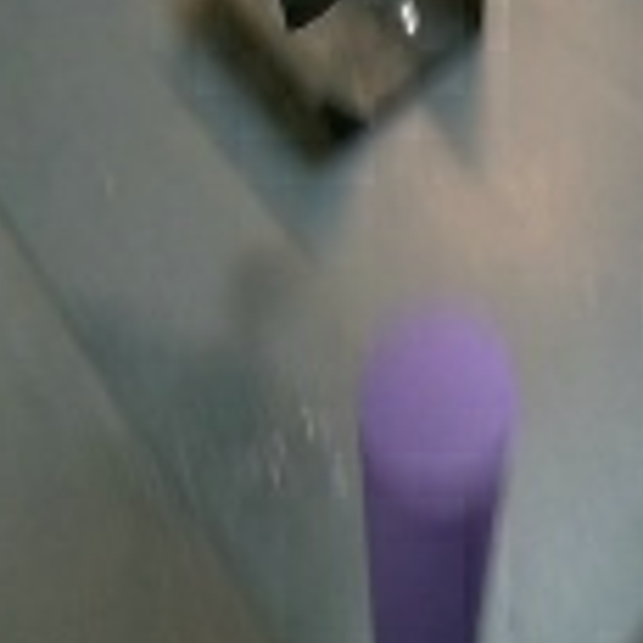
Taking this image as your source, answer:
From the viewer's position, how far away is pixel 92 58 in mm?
444

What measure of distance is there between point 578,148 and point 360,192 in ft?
0.338

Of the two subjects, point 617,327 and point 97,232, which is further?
point 97,232

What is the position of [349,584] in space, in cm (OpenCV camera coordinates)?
(1.1, 7.1, 31.6)

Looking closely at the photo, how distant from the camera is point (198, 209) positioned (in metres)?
0.397

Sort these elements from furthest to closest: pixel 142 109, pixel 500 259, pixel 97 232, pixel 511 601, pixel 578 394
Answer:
pixel 142 109, pixel 97 232, pixel 500 259, pixel 578 394, pixel 511 601

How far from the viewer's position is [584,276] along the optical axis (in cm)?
36.3

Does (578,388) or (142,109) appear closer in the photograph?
(578,388)

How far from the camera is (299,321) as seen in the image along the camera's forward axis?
0.367 m

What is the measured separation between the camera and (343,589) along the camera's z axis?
0.315 meters

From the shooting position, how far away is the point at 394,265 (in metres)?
0.374

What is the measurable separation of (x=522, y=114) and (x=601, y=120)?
0.123ft

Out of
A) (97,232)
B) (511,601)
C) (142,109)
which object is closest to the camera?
(511,601)

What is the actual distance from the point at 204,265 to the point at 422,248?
3.68 inches

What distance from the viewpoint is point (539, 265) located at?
0.368 m

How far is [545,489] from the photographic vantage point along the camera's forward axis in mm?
324

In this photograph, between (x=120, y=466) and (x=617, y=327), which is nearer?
(x=120, y=466)

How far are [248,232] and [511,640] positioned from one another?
174 mm

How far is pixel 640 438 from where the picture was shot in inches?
12.94

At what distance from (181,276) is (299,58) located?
0.087 m

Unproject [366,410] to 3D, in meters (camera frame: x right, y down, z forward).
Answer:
(0.009, 0.013, 0.173)

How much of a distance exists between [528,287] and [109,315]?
0.574ft

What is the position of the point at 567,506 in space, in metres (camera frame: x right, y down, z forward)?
(0.093, 0.052, 0.320)
